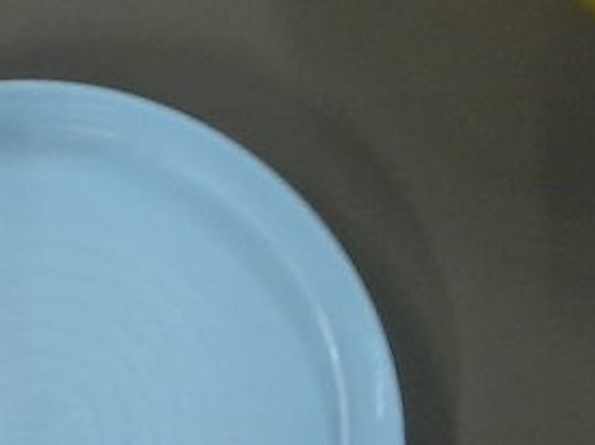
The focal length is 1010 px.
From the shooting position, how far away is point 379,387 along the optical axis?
0.28m

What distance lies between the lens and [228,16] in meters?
0.28

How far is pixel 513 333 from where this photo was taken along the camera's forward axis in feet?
0.97

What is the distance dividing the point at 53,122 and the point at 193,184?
0.04 metres

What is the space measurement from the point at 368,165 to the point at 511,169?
40mm

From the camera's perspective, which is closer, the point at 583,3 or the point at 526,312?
the point at 583,3

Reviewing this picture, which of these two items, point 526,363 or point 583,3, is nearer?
point 583,3

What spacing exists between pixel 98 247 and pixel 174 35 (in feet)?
0.21

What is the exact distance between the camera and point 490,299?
0.963ft

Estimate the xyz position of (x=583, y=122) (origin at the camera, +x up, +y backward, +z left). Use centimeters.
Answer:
(2.8, -28.8, -7.9)

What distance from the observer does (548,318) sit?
0.969ft

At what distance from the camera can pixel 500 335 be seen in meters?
0.29

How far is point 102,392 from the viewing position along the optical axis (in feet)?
0.92

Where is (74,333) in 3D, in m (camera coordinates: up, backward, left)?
(-0.031, -0.279, 0.062)

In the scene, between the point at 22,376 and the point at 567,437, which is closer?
the point at 22,376

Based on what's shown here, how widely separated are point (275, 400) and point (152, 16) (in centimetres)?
11.3

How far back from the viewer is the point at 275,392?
283 mm

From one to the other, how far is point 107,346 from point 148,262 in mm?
26

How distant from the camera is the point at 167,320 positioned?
28.0 centimetres

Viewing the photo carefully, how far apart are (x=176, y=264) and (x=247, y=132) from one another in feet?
0.14

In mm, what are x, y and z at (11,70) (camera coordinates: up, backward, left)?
(43, -280, 81)
